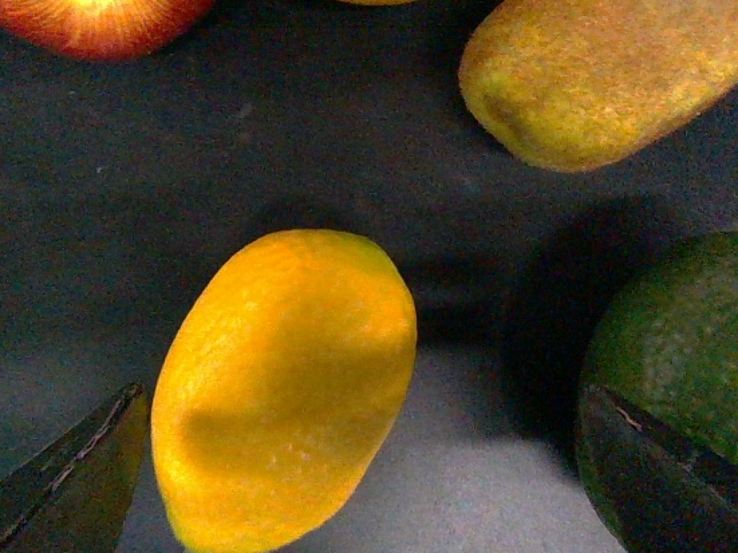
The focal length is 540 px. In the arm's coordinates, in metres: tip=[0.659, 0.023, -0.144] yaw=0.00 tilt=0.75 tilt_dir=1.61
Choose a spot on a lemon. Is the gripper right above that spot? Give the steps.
Lemon: at (281, 384)
Where the gripper would land: (355, 404)
Error right in the image ≈ -0.015 m
Error up in the image ≈ 0.004 m
Image right, in the arm's axes = (cos(yaw), sin(yaw)) = (cos(0.00), sin(0.00)) = (1.000, 0.000)
Image up, in the arm's axes = (-sin(yaw), cos(yaw)) = (0.000, 1.000)
Move = error right × image right + error up × image up = -0.015 × (1.000, 0.000) + 0.004 × (0.000, 1.000) = (-0.015, 0.004) m
Goal = tip + move = (0.659, 0.023) + (-0.015, 0.004) = (0.644, 0.027) m
Length of the move = √((-0.015)² + 0.004²) = 0.016 m
Lined up (within 0.02 m)? 0.016 < 0.02, so yes
